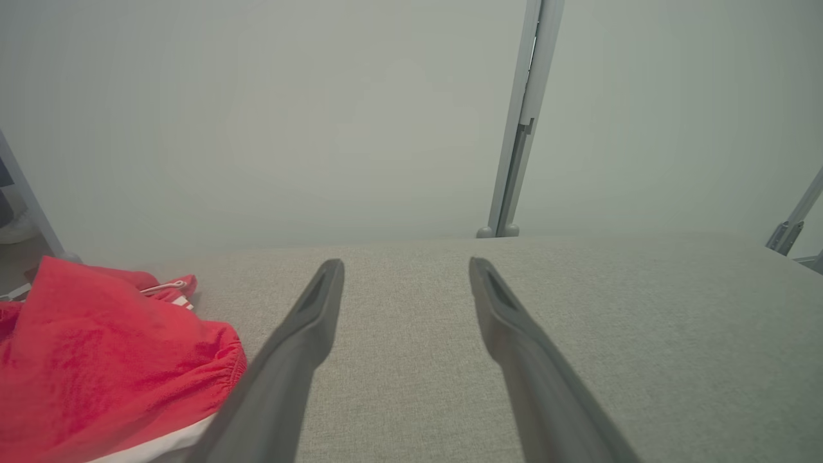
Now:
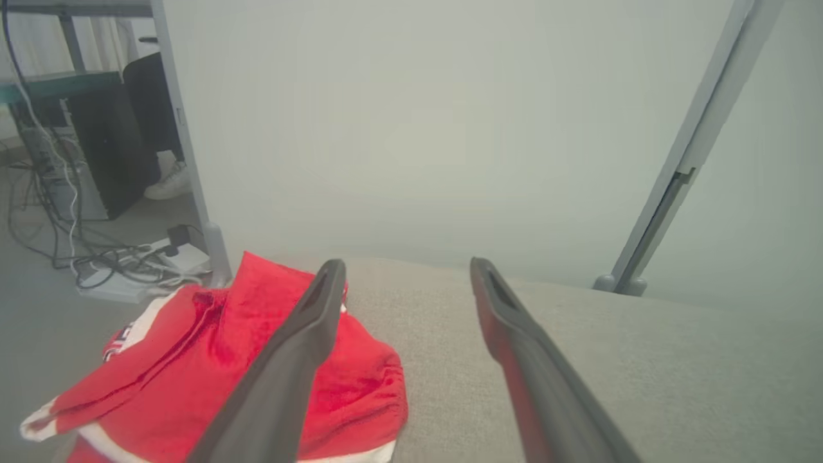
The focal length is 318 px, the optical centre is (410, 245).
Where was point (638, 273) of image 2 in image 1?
[510, 220]
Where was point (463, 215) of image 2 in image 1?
[341, 194]
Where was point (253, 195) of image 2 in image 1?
[106, 212]
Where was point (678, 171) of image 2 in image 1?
[520, 123]
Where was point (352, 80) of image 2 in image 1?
[187, 71]
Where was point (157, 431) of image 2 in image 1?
out of view
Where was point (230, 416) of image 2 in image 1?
on the gripper
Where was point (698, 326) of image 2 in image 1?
[537, 250]
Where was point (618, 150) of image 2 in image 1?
[465, 111]
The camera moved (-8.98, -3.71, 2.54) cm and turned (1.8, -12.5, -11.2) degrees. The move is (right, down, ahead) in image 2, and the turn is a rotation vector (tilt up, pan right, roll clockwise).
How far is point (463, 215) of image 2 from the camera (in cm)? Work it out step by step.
In image 1: (341, 194)
Lens distortion: small
Without the rotation = (341, 194) rotated by (-1.8, 12.5, 11.2) degrees = (421, 200)
Parallax in x = 421 - 463 = -42 px
Pixels from centre = 421 - 410 = 11 px
Depth = (focal length * move right - pixels from centre * move ahead) / parallax = (318 * (-8.98) - 11 * 2.54) / (-42) = (-2855.64 - 27.94) / (-42) = -2883.58 / (-42) = 68.7 cm
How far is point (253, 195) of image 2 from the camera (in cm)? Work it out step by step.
In image 1: (106, 212)
Lens distortion: too large to triangulate
Depth by eye ~ 71.6 cm
